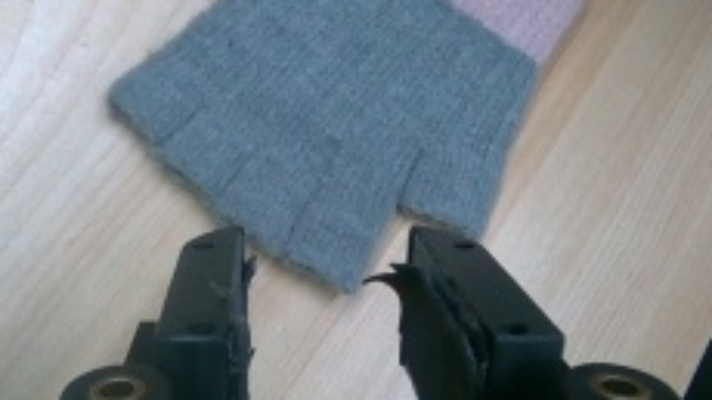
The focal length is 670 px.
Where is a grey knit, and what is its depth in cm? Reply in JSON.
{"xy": [332, 91], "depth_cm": 20.7}
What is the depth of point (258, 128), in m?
0.200
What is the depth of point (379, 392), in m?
0.200
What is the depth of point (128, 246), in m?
0.193
